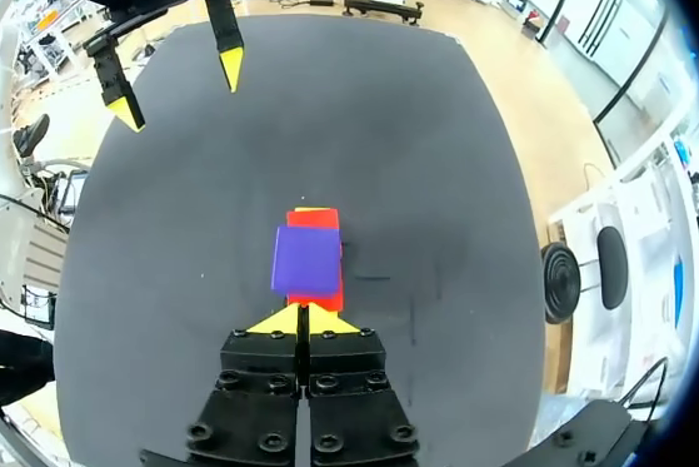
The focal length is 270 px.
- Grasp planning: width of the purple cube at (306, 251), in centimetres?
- Approximately 3 cm.
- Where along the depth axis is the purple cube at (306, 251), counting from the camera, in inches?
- Approximately 5 in.
